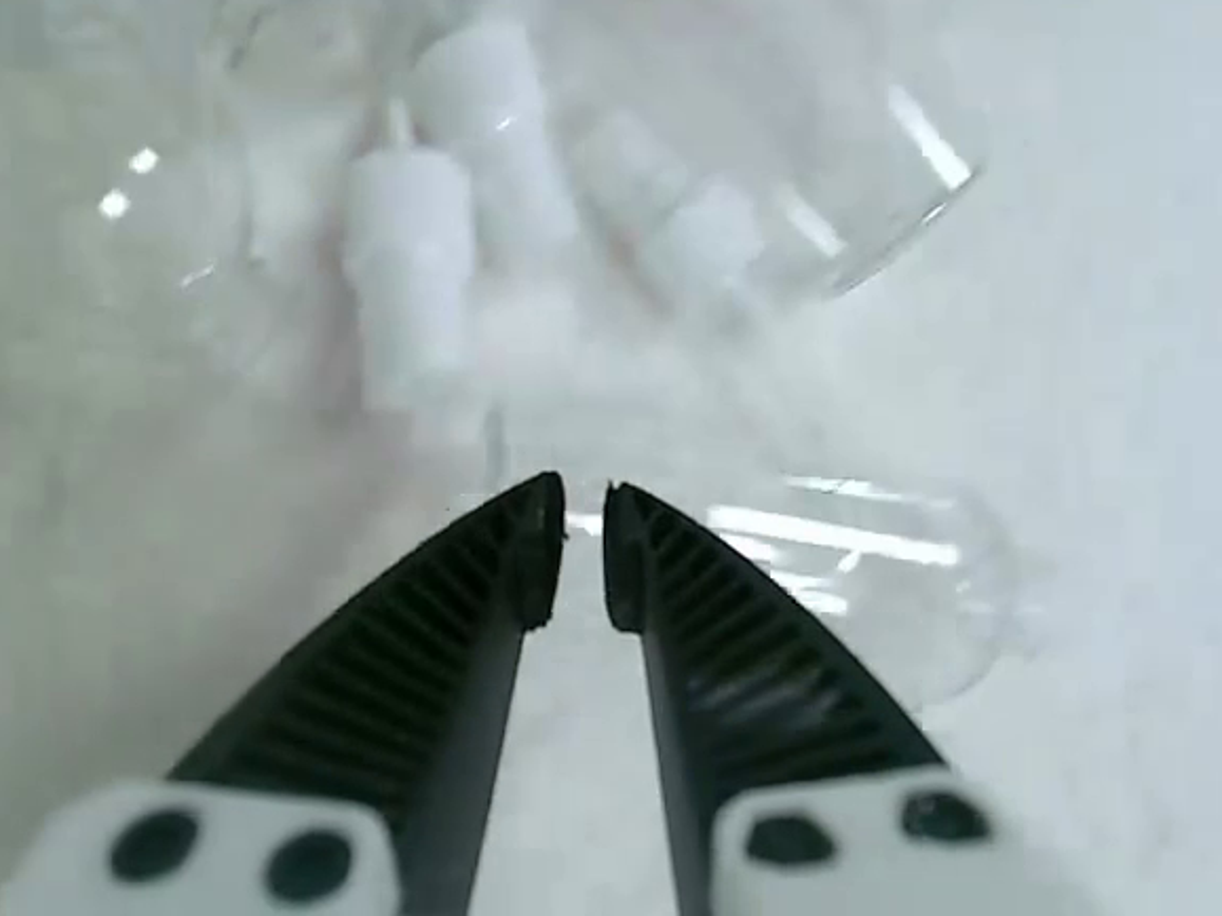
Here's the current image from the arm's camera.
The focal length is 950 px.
Width of the white spray tops please. In centimeters, please. Tell me briefly.
=> Looks like 2.3 centimeters.
distance camera the loose bottles
In centimeters, please. Answer in a sentence.
=> I'd estimate 20.7 centimeters.
I'm wondering how far the loose bottles at x=872, y=579 is from the white spray tops at x=410, y=273. In centimeters, please. Tell me briefly.
=> Around 11.6 centimeters, point to point.
